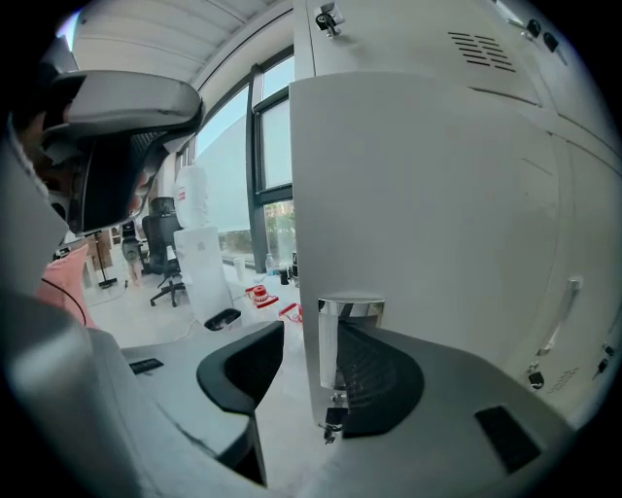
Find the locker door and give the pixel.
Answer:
(437, 215)

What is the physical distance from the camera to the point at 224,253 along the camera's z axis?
1738 millimetres

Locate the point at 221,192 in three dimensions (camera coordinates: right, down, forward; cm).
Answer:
(-105.7, -66.2, 152.1)

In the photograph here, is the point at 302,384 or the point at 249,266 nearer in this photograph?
the point at 302,384

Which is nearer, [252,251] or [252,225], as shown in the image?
[252,225]

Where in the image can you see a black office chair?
[166,244]

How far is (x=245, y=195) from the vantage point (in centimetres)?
131.0

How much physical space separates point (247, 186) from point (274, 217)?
365mm

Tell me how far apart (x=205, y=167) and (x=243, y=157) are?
941mm

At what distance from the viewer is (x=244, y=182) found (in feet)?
4.218

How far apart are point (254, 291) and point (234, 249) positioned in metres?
1.095

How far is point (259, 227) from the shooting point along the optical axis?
1.261 m

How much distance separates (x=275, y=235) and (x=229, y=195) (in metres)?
0.750

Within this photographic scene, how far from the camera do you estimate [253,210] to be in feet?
3.891

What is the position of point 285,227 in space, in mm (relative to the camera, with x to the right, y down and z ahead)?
(-212, -176, 1210)

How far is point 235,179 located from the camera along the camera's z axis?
1.347 m

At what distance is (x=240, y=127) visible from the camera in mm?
1190

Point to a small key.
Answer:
(330, 421)

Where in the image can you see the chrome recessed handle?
(350,310)

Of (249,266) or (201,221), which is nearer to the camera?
(201,221)

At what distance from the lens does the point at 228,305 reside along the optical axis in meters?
1.131
